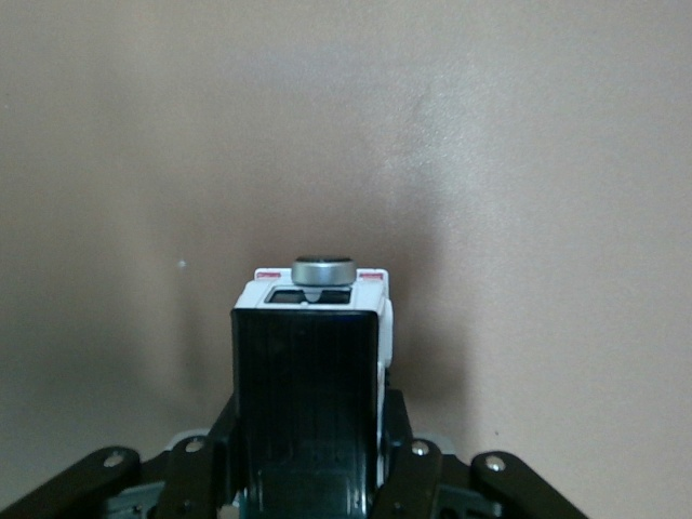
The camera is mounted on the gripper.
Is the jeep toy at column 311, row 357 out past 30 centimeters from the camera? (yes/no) No.
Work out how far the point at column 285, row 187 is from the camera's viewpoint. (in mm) 168 millimeters.
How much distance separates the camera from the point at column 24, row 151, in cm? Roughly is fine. 17 centimeters.
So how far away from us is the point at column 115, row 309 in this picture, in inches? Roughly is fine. 7 inches.
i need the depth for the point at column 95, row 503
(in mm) 95 millimeters.
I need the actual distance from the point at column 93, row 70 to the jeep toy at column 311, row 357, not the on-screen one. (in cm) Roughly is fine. 15 centimeters.
